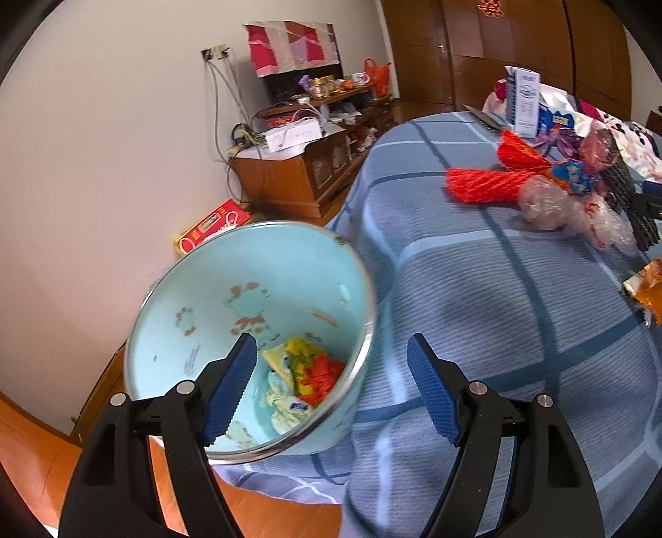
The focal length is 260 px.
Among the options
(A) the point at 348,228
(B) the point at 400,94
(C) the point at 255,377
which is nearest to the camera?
(C) the point at 255,377

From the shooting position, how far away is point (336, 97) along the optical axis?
3.765ft

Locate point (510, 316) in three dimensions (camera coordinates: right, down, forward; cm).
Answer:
(10.0, 2.5, 11.7)

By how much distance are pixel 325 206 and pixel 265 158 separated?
1.316ft

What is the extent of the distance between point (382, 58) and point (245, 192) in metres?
3.058

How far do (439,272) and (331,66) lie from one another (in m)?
2.029

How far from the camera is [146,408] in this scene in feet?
0.199

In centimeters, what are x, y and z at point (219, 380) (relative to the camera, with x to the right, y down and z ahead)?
(-3.8, 3.7, 7.5)

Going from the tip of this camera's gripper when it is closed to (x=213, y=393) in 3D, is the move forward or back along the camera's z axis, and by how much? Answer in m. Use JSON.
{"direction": "back", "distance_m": 0.061}

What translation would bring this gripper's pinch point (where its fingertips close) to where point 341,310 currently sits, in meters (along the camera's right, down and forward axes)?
(0.011, 0.006, 0.144)

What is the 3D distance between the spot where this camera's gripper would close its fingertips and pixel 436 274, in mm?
78

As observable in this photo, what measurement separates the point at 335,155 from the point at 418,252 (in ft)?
4.226

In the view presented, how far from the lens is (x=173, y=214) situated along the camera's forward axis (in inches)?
41.07

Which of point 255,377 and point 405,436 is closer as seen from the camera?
point 405,436

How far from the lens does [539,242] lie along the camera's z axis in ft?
0.482

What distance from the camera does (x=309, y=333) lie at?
36.2cm

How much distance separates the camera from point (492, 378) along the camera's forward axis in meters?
0.110

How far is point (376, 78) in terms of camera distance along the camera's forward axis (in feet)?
5.016

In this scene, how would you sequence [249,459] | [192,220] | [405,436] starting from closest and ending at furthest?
[249,459] → [405,436] → [192,220]

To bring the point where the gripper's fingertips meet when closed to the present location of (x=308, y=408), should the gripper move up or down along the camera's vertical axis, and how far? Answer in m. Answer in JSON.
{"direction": "down", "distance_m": 0.137}

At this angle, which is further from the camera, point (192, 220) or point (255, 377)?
point (192, 220)

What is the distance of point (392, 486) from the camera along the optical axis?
0.369ft

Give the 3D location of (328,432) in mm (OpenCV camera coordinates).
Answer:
(-3, 124, 171)

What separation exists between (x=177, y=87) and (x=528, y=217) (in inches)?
55.24

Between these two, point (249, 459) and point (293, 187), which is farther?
point (293, 187)

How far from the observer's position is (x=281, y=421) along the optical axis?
294mm

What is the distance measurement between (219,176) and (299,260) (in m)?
1.220
